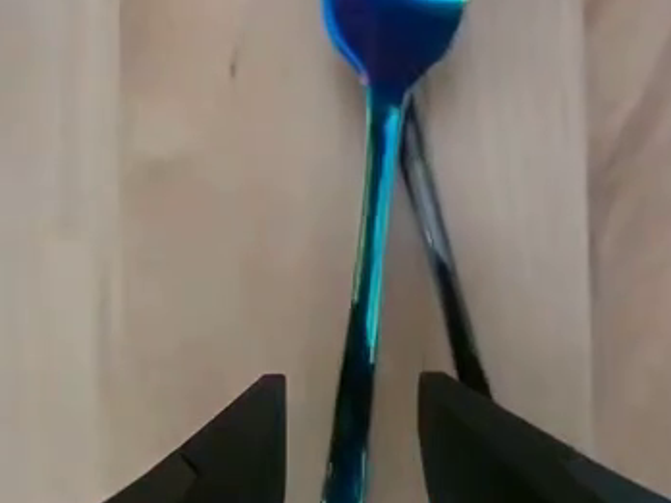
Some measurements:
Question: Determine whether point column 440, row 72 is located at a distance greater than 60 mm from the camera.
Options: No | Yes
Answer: Yes

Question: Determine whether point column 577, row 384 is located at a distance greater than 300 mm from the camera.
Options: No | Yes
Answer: No

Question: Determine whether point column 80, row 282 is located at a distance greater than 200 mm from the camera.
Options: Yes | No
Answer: No

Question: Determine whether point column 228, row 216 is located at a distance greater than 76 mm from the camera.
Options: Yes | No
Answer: Yes

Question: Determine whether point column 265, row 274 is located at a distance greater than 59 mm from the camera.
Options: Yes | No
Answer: Yes

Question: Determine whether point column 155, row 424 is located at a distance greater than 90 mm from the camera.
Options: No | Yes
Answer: Yes

